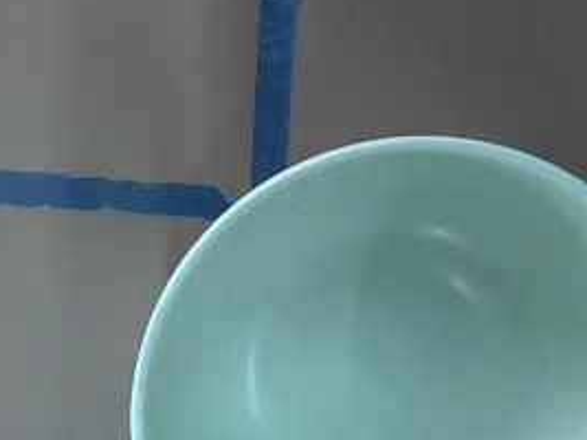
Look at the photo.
- Compute the depth of the surface at (14, 256) in camera coordinates. Answer in a sentence.
- The surface at (14, 256) sits 28.3 centimeters from the camera.
- What's the range from the camera to the surface at (396, 179)? Answer in a sentence.
- Looking through the camera, the surface at (396, 179) is about 24.4 centimeters away.
- Taking depth into account, what's the distance between the surface at (361, 256) and the surface at (548, 249)? Answer in a sentence.
- distance from the surface at (361, 256) to the surface at (548, 249) is roughly 4.9 centimeters
